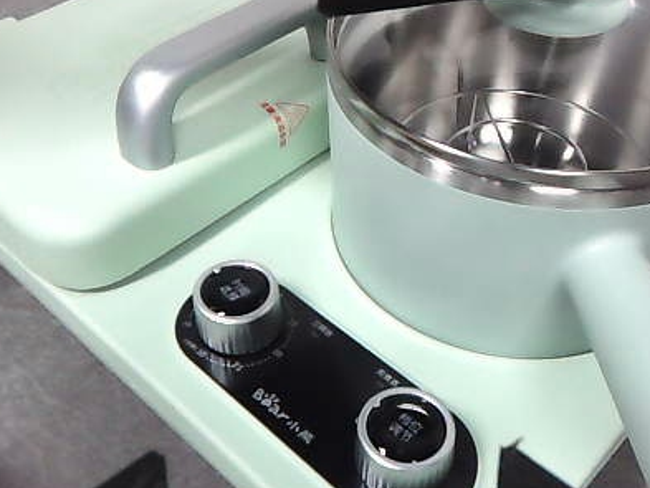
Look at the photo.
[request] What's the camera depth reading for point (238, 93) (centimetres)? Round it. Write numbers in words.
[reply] Thirty-four centimetres
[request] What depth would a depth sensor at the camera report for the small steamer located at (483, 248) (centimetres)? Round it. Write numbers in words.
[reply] Twenty-five centimetres
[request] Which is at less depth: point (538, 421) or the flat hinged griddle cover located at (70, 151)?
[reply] Point (538, 421)
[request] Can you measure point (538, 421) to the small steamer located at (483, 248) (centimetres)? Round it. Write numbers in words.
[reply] Seven centimetres
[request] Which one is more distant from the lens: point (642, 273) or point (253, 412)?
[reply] Point (253, 412)
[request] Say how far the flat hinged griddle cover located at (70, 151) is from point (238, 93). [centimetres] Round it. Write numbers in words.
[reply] Eight centimetres
